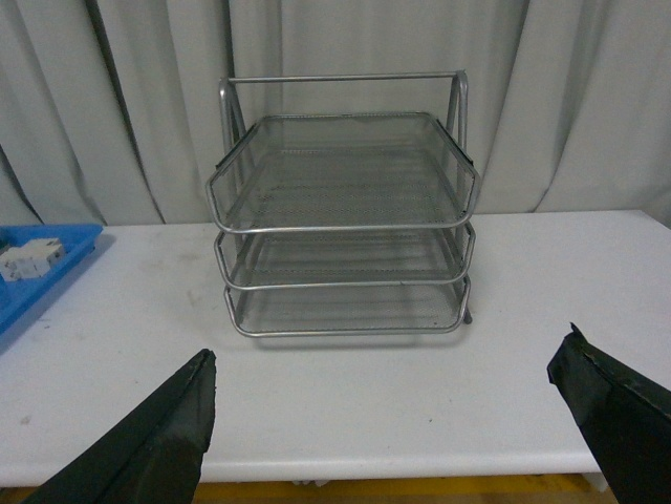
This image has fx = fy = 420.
Looking through the camera, the point at <225, 297> is about 44 cm away.
Looking through the camera, the point at <606, 470> is about 9 cm away.
Measured from the camera, the point at <350, 58> is 59 cm away.
